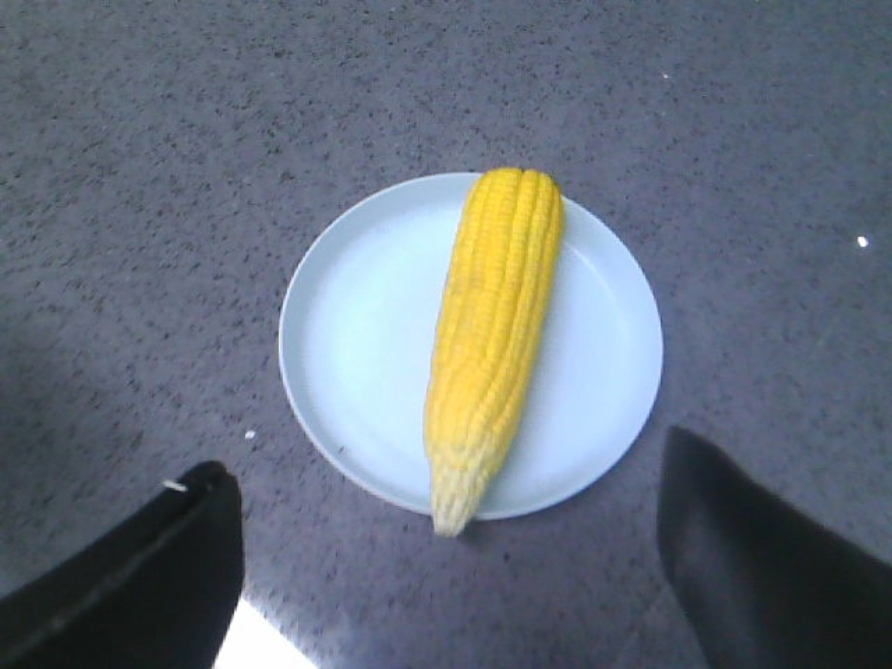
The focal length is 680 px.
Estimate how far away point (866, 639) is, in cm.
6.4
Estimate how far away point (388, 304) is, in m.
0.355
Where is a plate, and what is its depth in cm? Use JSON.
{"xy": [360, 310], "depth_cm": 35.3}
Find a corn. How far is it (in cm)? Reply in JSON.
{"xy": [503, 264], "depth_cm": 31.3}
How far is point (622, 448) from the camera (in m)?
0.309
